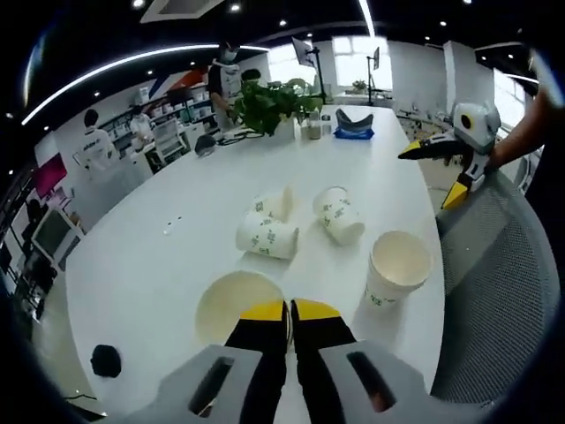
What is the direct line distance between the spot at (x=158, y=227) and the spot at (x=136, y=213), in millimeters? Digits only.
225
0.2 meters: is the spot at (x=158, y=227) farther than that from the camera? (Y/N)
Y.
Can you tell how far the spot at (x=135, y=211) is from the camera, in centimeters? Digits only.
54.3
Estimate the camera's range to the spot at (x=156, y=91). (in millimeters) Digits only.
3441
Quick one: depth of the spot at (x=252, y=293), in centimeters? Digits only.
12.1
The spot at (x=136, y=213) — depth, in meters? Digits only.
0.530
